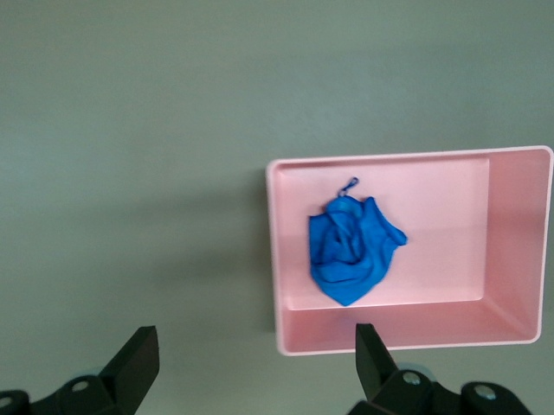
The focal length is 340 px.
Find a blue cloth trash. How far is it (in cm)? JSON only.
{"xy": [355, 242], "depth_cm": 45.6}
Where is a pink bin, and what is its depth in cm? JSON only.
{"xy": [462, 285], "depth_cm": 49.7}
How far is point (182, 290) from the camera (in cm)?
50.2
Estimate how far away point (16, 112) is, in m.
0.462
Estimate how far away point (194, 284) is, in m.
0.501
